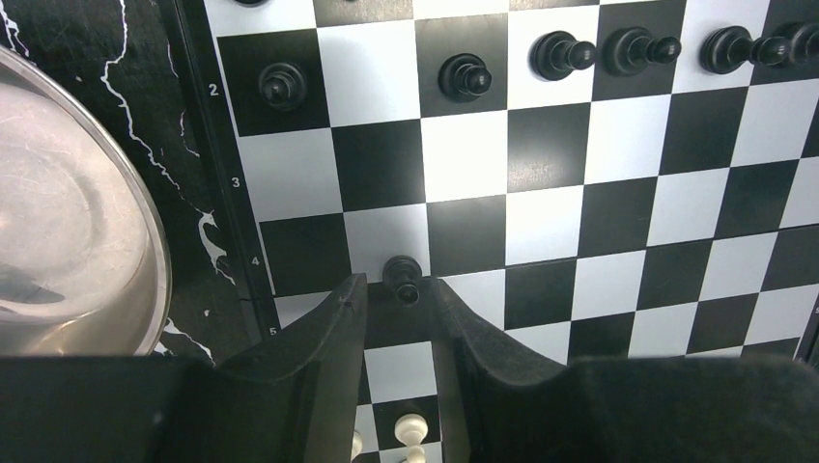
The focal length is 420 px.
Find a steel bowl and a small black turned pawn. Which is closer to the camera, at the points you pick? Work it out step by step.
Steel bowl: pixel (83, 246), depth ≈ 16.8 cm
Small black turned pawn: pixel (561, 55), depth ≈ 13.6 cm
Comparison: 13.6 < 16.8
Answer: small black turned pawn
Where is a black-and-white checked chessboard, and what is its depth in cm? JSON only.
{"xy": [601, 197], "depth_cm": 16.8}
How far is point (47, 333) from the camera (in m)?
0.181
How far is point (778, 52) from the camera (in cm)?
13.0
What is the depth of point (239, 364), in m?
0.072
